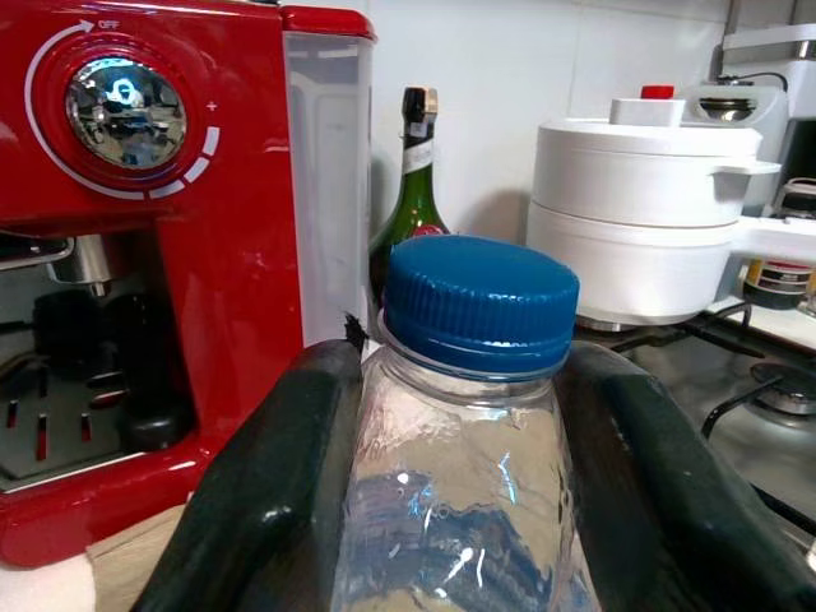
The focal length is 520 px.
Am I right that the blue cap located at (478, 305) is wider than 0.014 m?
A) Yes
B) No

A)

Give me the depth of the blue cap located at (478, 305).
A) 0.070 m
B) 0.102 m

A)

